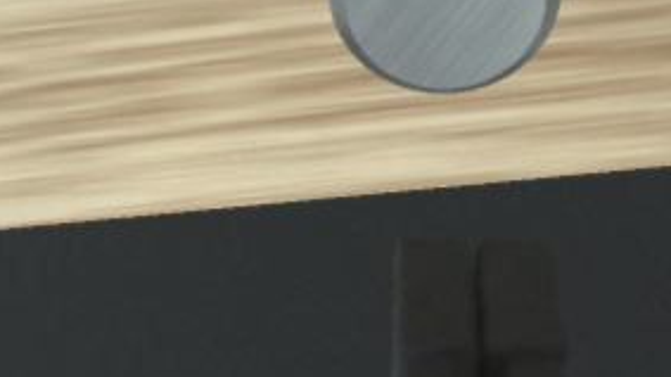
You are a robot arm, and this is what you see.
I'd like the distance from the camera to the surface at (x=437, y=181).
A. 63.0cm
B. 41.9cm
B
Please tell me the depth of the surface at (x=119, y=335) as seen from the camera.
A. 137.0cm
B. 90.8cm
B
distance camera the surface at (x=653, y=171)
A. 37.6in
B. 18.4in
A
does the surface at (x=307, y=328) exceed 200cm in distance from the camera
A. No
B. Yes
A
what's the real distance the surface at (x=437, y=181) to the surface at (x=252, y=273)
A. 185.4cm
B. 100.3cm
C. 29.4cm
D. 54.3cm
D
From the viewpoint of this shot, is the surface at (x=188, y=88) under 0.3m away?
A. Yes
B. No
B
